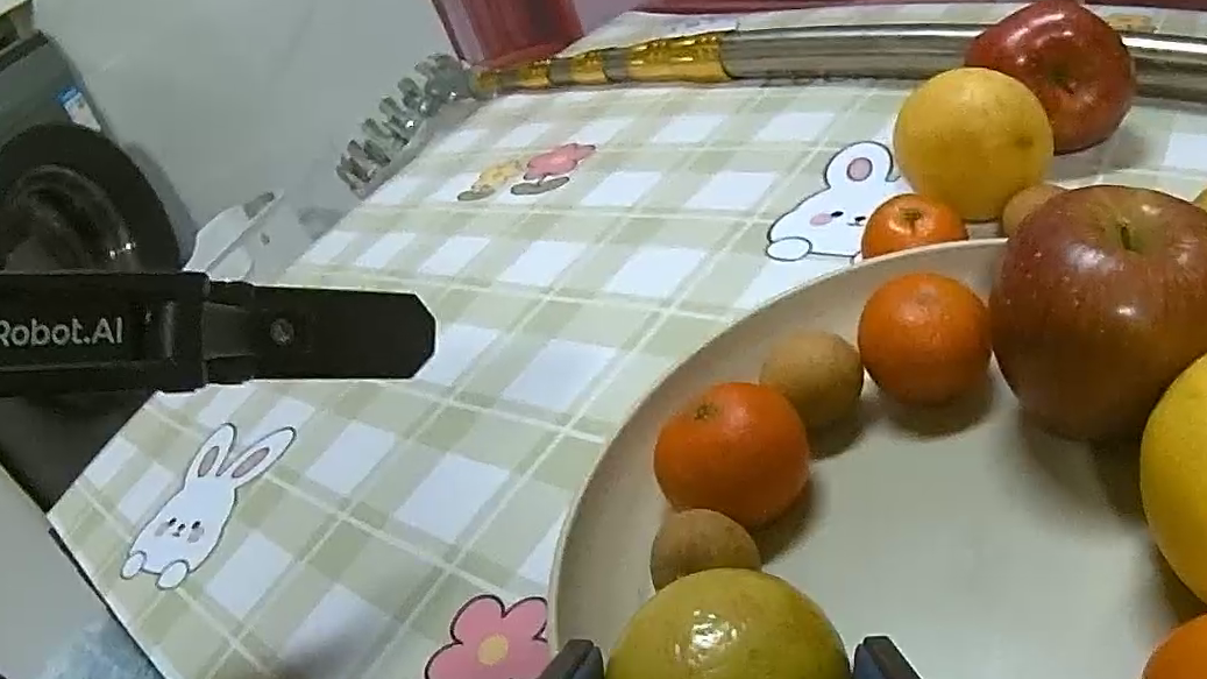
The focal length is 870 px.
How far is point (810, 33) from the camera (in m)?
0.439
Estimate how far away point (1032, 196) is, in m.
0.273
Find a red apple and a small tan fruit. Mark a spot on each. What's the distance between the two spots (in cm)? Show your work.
Red apple: at (1114, 285), depth ~ 17.4 cm
Small tan fruit: at (816, 370), depth ~ 23.3 cm
Gap across the image ~ 6.2 cm
Depth gap = 23.3 - 17.4 = 5.9 cm
Distance = sqrt(gap across the image**2 + depth gap**2) = sqrt(6.2**2 + 5.9**2) = 8.6 cm
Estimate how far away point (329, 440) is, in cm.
33.8
